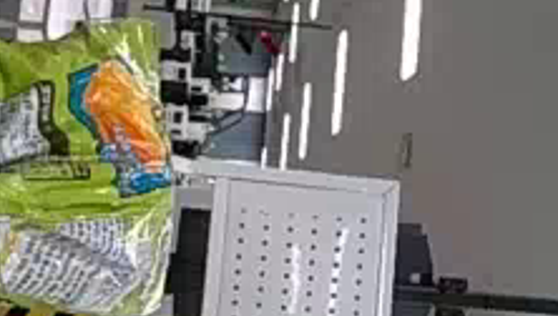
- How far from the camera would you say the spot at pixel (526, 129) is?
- Somewhere near 284.0 centimeters.
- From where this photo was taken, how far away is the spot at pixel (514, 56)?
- It's roughly 304.2 centimeters from the lens.
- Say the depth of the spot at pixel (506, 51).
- The spot at pixel (506, 51) sits about 312.1 centimeters away.
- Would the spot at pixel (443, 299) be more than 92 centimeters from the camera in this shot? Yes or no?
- Yes
